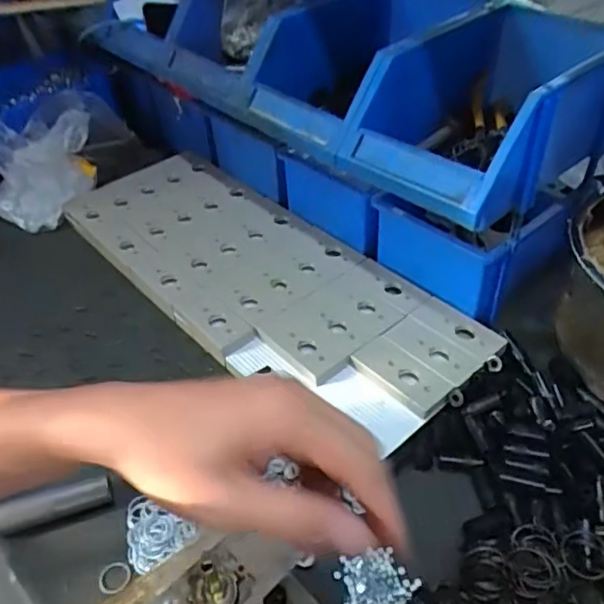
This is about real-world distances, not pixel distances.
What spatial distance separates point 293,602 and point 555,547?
196 mm

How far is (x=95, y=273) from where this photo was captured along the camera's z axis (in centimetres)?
70.9

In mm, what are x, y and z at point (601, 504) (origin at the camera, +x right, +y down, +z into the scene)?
(232, 157, 469)

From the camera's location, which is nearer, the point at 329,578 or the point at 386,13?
the point at 329,578

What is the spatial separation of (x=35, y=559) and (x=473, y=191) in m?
0.45

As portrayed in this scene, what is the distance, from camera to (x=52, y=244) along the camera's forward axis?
77.1cm

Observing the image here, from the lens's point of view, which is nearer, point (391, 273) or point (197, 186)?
point (391, 273)

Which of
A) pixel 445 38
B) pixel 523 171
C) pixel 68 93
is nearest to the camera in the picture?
pixel 523 171

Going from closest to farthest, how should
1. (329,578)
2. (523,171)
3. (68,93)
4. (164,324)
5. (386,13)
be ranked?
(329,578)
(523,171)
(164,324)
(386,13)
(68,93)

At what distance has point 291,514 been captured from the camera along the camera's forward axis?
26.9cm

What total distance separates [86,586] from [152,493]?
0.757 ft

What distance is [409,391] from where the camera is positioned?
55.4cm

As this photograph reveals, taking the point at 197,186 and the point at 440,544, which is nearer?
the point at 440,544

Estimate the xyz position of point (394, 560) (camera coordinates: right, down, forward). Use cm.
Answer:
(6.9, 19.4, 45.0)

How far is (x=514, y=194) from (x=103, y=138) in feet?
2.03

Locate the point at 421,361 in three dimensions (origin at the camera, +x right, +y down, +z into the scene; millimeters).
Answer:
(114, 57, 574)

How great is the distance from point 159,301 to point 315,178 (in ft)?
0.78

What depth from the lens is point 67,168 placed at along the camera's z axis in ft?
2.58

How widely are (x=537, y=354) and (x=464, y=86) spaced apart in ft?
0.98

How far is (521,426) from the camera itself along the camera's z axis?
515mm

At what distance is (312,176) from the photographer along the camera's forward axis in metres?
0.72

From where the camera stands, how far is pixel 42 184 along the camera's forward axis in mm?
746

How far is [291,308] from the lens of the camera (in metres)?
0.64
